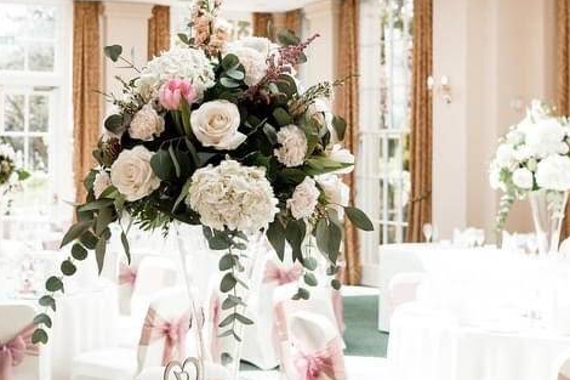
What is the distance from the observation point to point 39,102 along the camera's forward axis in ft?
45.6

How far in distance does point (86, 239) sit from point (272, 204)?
0.49 m

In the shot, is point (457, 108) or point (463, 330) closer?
point (463, 330)

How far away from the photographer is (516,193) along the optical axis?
699 cm

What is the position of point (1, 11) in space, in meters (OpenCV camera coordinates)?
(-3.85, -2.42, 13.70)

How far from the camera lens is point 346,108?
13539 millimetres

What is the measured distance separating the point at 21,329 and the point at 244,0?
9461 mm

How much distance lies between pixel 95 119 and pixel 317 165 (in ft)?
38.7

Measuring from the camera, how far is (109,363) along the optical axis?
5794mm

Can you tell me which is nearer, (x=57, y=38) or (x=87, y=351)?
(x=87, y=351)

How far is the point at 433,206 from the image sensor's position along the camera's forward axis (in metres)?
11.8

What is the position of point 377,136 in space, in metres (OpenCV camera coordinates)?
(1.20, -0.69, 13.34)

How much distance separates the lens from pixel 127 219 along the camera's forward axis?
2.57 meters

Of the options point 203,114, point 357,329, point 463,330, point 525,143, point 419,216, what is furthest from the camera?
point 419,216

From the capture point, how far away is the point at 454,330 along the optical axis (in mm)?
5420

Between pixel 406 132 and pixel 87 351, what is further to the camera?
pixel 406 132

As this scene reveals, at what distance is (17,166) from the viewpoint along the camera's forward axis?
24.7 feet

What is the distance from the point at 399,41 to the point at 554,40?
7.68 ft

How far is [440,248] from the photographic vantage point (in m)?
9.57

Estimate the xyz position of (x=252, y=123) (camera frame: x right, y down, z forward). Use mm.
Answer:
(-76, -158, 2436)

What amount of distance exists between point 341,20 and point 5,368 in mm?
9524

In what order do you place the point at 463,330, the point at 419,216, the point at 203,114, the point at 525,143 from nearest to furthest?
the point at 203,114 < the point at 463,330 < the point at 525,143 < the point at 419,216

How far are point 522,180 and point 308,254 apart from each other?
441 centimetres
